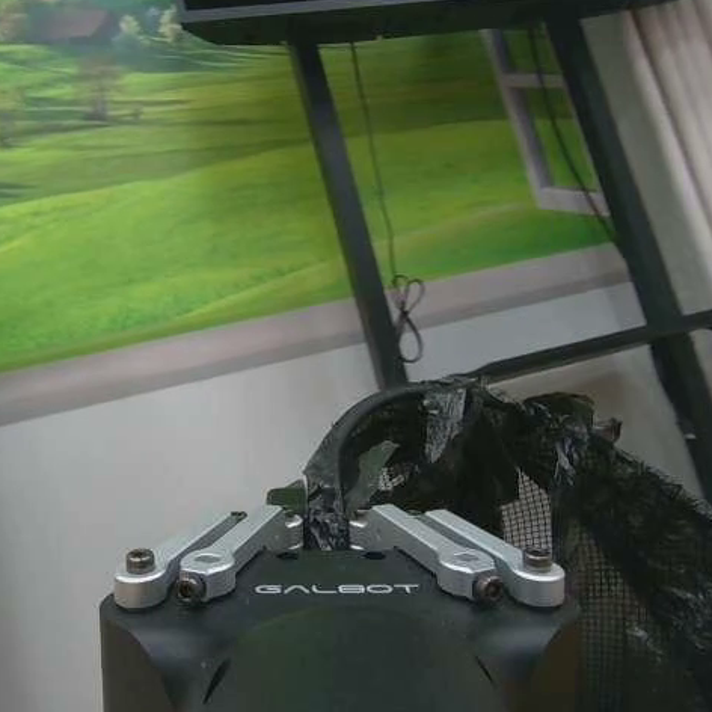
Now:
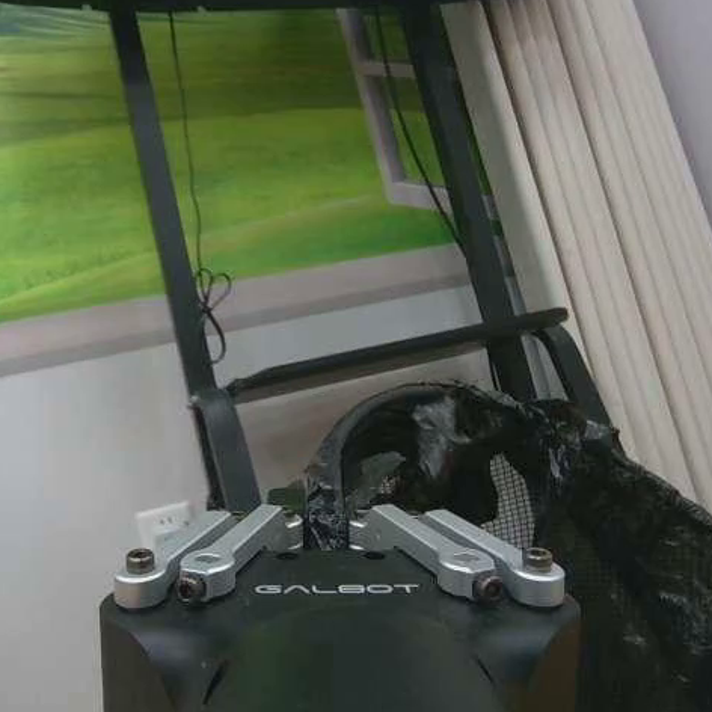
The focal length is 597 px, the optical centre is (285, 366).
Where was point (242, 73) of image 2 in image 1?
[396, 92]
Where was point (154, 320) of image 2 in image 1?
[331, 325]
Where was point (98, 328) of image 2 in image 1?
[282, 333]
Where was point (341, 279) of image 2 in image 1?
[499, 282]
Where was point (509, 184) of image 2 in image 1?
[663, 184]
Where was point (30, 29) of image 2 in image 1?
[208, 64]
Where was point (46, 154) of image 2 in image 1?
[227, 176]
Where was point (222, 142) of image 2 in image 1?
[382, 157]
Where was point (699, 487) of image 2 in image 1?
out of view
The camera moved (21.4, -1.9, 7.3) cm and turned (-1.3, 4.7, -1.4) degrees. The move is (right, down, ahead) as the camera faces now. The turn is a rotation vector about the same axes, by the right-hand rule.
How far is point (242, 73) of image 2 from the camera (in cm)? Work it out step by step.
Match in image 1: (396, 92)
Lens distortion: small
With the camera's turn undone = (396, 92) rotated by (1.3, -4.7, 1.4) degrees = (354, 81)
Shift in x = 354 - 242 = 112 px
Pixels from centre = 354 - 285 = 69 px
Depth = (focal length * move right - pixels from centre * move ahead) / shift = (597 * 21.4 - 69 * 7.3) / 112 = (12775.8 - 503.7) / 112 = 12272.1 / 112 = 109.6 cm
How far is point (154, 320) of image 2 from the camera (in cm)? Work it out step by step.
Match in image 1: (331, 325)
Lens distortion: small
With the camera's turn undone = (331, 325) rotated by (1.3, -4.7, 1.4) degrees = (283, 312)
Shift in x = 283 - 154 = 129 px
Pixels from centre = 283 - 285 = -2 px
Depth = (focal length * move right - pixels from centre * move ahead) / shift = (597 * 21.4 - (-2) * 7.3) / 129 = (12775.8 - (-14.6)) / 129 = 12790.4 / 129 = 99.2 cm
